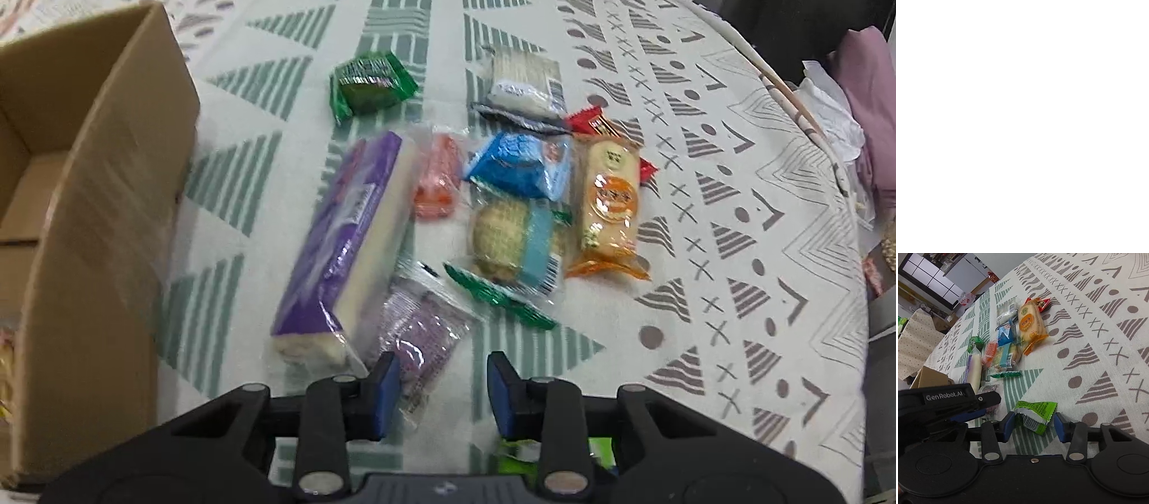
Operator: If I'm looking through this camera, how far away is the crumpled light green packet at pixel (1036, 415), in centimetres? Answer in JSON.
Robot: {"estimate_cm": 14.0}
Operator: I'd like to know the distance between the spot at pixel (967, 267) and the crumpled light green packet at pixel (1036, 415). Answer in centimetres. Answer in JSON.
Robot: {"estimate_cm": 268.3}
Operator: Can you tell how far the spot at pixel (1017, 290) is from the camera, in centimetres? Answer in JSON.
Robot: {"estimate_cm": 32.9}
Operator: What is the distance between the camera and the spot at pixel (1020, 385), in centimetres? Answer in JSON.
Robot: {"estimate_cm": 20.0}
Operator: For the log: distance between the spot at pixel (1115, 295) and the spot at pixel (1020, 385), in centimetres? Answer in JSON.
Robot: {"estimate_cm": 19.8}
